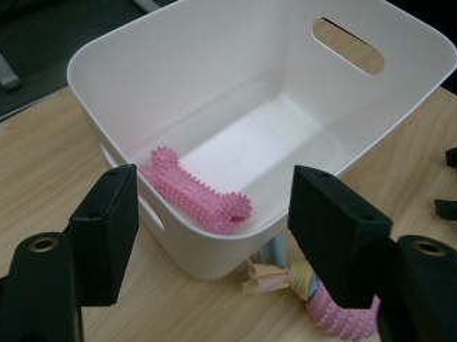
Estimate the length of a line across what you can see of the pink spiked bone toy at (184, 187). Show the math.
Actual size ≈ 10.0 cm
Edge pixels: (152, 166), (238, 221)
Size in pixels = √((238 − 152)² + (221 − 166)²) = 102 px
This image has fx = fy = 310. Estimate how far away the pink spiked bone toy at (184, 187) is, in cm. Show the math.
Distance = focal length × actual size / size in pixels = 310 × 10.0 / 102 = 30.4 cm
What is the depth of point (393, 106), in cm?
29.3
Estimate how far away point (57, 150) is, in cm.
35.2
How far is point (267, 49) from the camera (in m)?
0.361
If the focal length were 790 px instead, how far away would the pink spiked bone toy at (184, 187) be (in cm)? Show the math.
Distance = focal length × actual size / size in pixels = 790 × 10.0 / 102 = 77.5 cm
